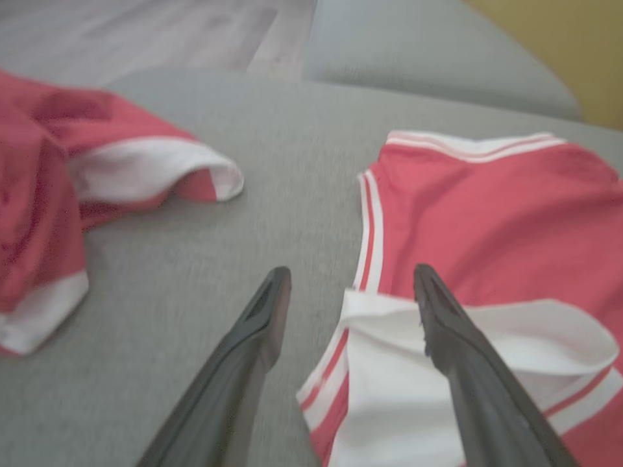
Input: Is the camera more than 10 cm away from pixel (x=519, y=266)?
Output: Yes.
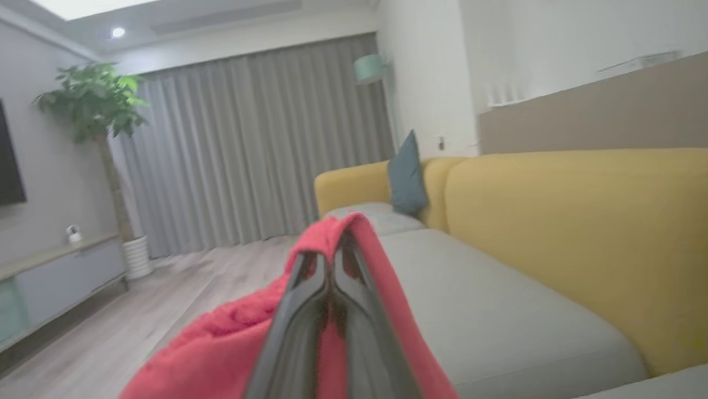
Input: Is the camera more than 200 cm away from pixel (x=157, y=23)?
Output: Yes.
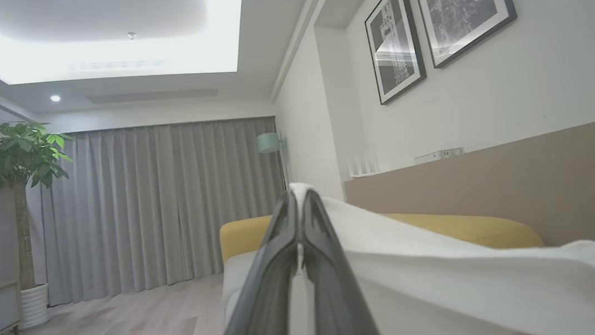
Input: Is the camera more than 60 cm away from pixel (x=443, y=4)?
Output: Yes.
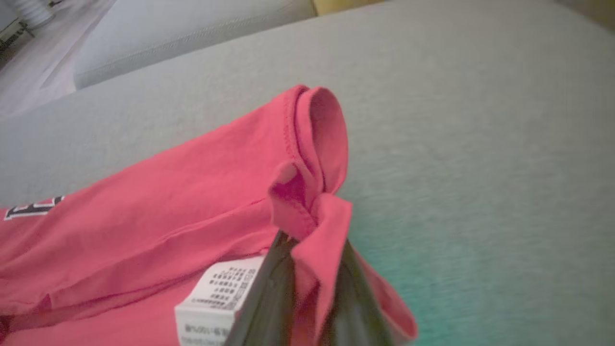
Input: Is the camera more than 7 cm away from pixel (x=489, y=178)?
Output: Yes.
